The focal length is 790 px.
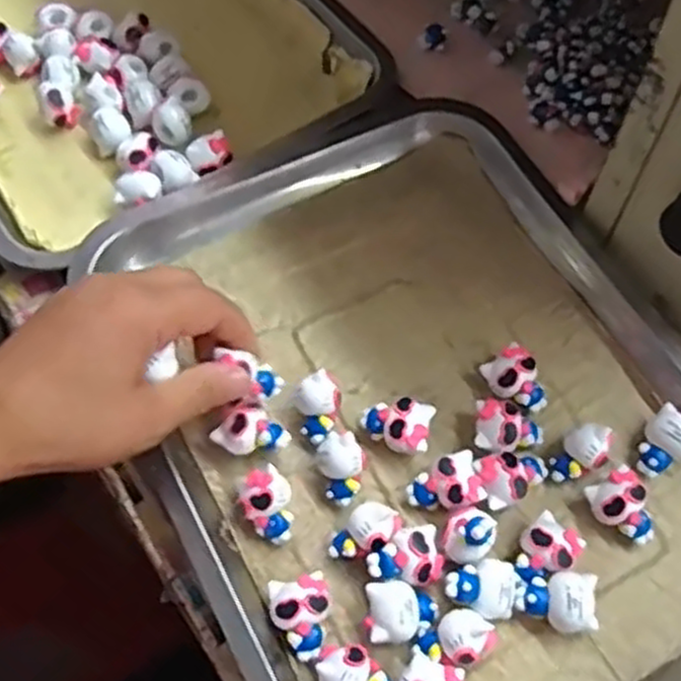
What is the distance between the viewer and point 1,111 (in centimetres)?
50.4

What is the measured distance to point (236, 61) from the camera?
0.53m

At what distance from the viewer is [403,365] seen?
41.3 centimetres

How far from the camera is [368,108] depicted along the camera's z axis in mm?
479

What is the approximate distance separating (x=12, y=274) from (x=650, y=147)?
334mm

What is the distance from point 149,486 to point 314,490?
79 millimetres

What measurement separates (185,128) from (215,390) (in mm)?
199

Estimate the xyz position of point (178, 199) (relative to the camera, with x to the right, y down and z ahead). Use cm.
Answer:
(-8.9, -7.7, 44.4)

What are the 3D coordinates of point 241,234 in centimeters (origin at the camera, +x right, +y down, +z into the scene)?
(-5.5, -5.8, 44.8)

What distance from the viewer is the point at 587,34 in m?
0.51

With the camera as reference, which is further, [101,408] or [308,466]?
[308,466]

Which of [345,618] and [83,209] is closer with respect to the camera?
[345,618]

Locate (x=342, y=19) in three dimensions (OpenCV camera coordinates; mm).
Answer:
(2, -207, 529)

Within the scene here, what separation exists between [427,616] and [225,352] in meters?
0.15

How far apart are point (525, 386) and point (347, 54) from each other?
10.05 inches

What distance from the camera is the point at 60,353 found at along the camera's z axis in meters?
0.31

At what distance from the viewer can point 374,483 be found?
0.38 metres

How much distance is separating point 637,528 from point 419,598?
0.355 ft

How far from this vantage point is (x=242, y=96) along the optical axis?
1.690 feet

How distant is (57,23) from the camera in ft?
1.70

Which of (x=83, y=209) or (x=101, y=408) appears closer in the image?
(x=101, y=408)

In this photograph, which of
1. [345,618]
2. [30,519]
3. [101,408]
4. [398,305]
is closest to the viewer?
[101,408]

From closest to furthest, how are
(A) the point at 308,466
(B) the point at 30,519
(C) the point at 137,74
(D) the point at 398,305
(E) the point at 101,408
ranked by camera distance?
(E) the point at 101,408, (A) the point at 308,466, (D) the point at 398,305, (C) the point at 137,74, (B) the point at 30,519
